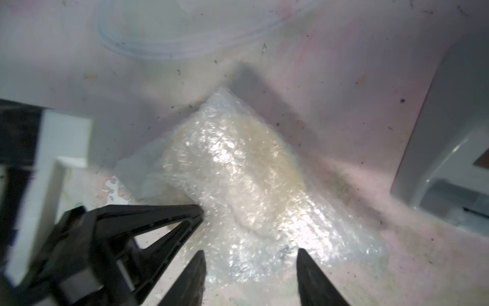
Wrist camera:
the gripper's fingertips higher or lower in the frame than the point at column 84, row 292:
Higher
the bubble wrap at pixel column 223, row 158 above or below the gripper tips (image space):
Above
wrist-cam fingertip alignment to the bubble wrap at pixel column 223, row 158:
Left 20 mm, up 17 mm
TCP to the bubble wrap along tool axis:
73 mm
